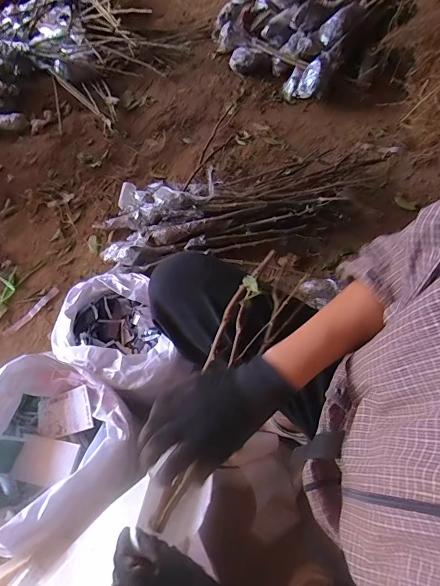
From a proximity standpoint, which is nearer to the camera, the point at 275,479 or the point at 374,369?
the point at 374,369

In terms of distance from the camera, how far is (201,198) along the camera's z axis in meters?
1.001

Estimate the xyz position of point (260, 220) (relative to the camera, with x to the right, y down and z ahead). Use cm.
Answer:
(10.9, -19.5, 99.7)

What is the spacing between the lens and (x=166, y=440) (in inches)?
14.93

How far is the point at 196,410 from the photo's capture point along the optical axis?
0.385 m

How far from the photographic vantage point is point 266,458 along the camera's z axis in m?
0.766

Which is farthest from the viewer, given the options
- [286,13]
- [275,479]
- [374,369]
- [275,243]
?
[286,13]

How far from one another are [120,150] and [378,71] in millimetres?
1050

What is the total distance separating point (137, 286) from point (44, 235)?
474 mm

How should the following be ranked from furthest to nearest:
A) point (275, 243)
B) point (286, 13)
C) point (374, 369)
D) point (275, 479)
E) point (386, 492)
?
point (286, 13) > point (275, 243) > point (275, 479) > point (374, 369) > point (386, 492)

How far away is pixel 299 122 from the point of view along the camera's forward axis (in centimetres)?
133.2

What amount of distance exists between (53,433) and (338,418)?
51.2 cm

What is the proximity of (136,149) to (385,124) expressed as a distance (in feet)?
2.837

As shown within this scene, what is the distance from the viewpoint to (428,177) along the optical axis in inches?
45.61

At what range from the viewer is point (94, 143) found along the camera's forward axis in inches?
50.85

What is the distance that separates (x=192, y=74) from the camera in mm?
1417

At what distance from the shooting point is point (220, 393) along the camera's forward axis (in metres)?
0.391

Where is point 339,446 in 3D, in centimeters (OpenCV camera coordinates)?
(14.6, 18.7, 45.6)

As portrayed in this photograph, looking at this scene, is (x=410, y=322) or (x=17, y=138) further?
(x=17, y=138)

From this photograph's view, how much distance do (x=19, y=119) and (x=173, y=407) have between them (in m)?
1.331

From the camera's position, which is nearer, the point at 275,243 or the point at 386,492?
the point at 386,492

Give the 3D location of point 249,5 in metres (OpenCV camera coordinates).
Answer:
(0.112, -1.104, 1.429)

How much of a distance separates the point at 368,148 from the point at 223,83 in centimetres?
58.3
